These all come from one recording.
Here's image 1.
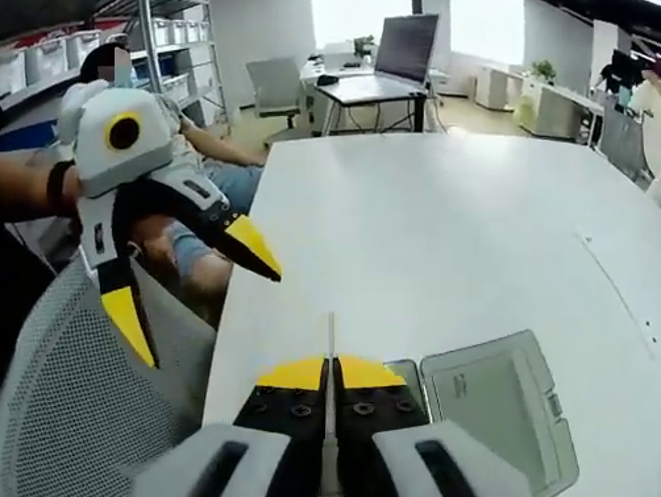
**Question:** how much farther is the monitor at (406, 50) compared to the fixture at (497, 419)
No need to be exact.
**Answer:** 53cm.

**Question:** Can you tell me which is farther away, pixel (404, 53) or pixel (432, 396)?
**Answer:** Pixel (404, 53).

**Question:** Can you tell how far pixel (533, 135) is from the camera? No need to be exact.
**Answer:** 292cm.

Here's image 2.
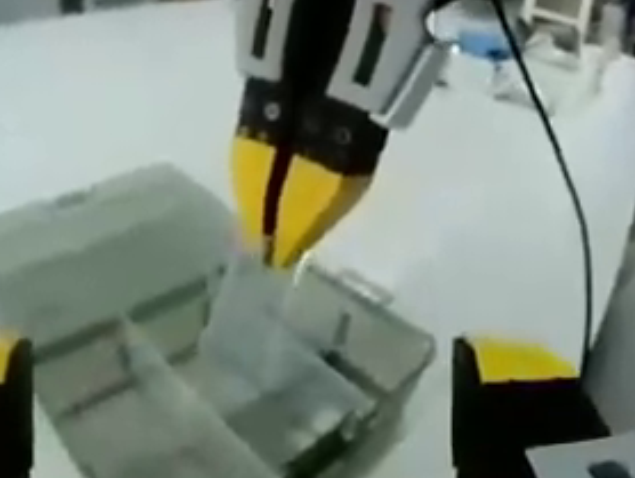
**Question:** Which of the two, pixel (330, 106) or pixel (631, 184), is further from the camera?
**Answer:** Pixel (631, 184).

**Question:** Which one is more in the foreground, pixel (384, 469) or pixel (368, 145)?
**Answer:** Pixel (368, 145).

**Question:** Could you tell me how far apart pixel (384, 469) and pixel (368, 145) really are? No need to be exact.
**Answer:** 16cm.

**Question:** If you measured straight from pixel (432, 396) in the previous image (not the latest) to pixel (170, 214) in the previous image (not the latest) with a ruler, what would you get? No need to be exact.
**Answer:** 25cm.

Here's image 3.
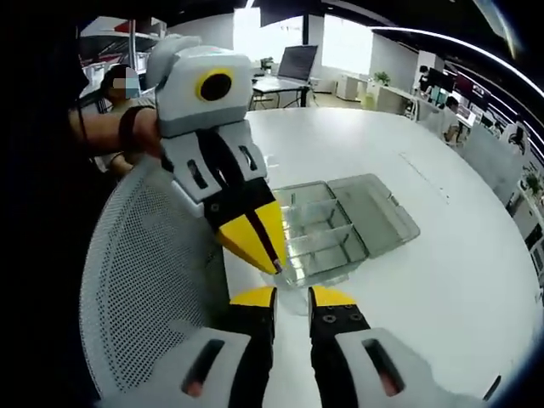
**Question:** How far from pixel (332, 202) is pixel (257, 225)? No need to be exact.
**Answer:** 19cm.

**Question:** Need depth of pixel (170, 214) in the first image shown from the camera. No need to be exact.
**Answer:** 19cm.

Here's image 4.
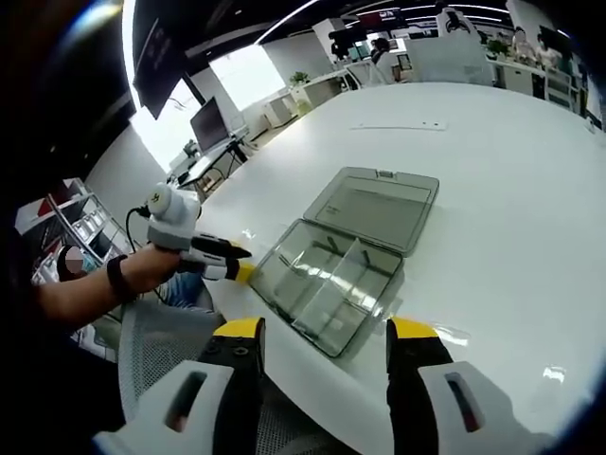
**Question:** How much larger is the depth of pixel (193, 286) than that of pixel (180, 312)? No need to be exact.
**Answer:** 66cm.

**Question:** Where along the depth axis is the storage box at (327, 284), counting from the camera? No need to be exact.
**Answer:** 19cm.

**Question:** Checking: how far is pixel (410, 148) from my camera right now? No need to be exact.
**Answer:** 37cm.

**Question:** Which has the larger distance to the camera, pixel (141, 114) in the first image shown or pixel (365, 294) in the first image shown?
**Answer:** Pixel (365, 294) in the first image shown.

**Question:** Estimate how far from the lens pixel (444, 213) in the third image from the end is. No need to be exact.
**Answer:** 43cm.

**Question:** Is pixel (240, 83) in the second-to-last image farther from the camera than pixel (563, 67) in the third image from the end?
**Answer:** No.

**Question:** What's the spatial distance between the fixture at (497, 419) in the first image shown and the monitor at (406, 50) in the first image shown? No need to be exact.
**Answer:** 93cm.

